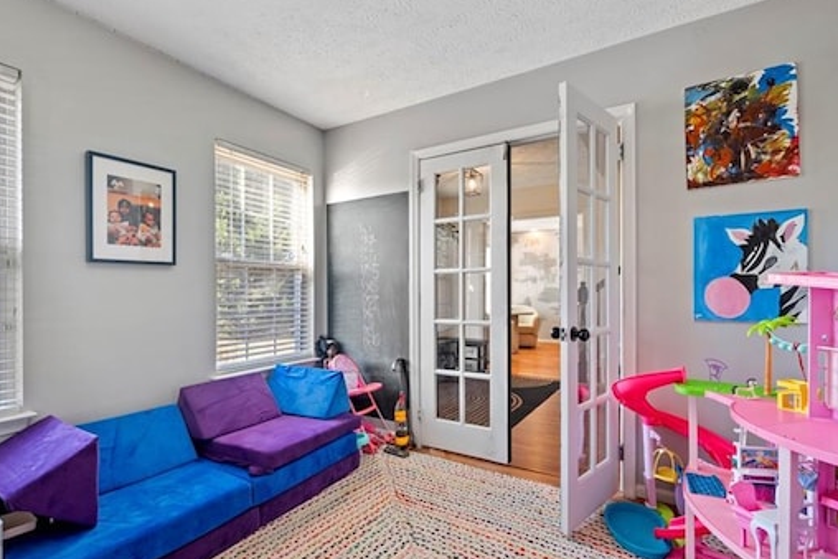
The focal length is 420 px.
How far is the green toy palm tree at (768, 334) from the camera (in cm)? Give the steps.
Edge pixels: (791, 315), (764, 394)
True size ≈ 33.1 cm
Size in pixels = √((791 − 764)² + (394 − 315)²) = 83 px
Depth = focal length × true size ÷ size in pixels = 420 × 33.1 ÷ 83 = 167.5 cm
